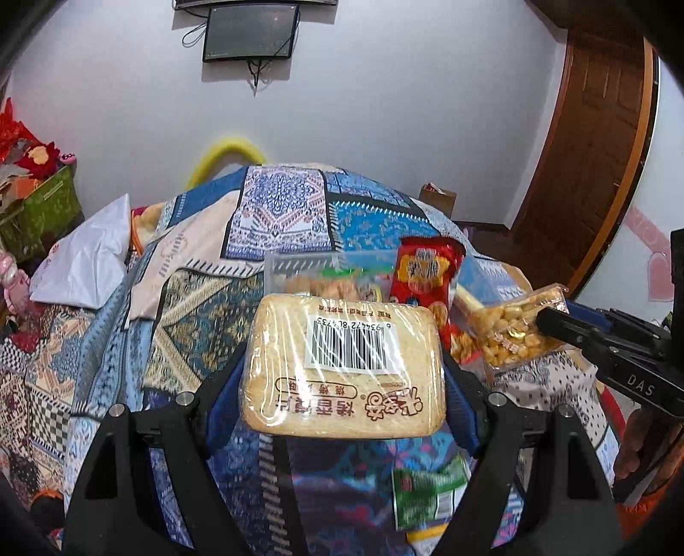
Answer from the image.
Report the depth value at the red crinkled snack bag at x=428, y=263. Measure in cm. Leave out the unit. 24.6
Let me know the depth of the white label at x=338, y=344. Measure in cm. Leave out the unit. 9.1
